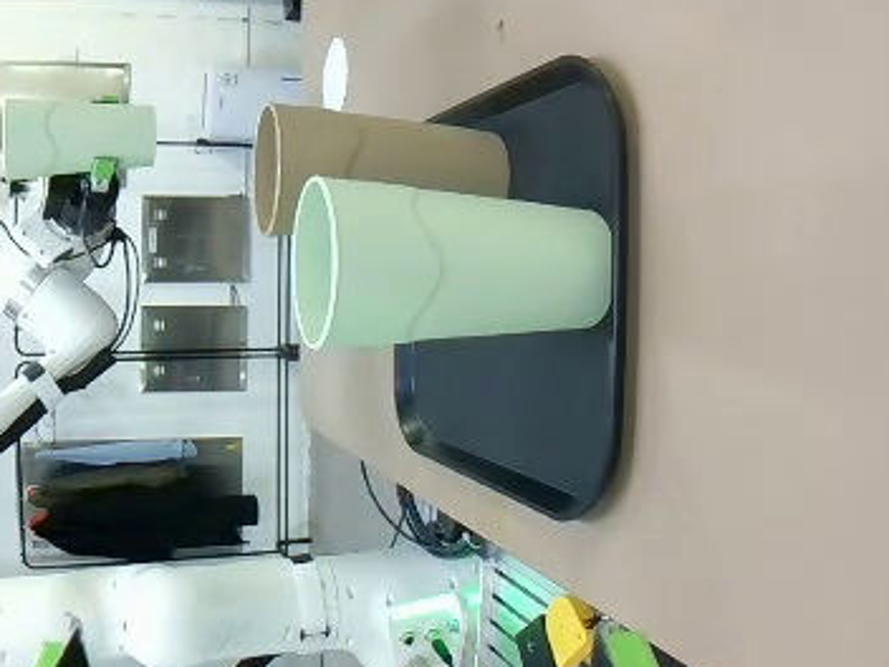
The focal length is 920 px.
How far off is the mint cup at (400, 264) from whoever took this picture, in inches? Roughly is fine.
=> Approximately 17 inches
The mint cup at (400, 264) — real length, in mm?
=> Approximately 171 millimetres
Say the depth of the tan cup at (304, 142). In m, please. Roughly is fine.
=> Approximately 0.54 metres
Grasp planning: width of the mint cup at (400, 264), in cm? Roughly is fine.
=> Approximately 7 centimetres
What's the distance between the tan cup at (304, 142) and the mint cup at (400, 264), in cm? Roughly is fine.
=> Approximately 15 centimetres
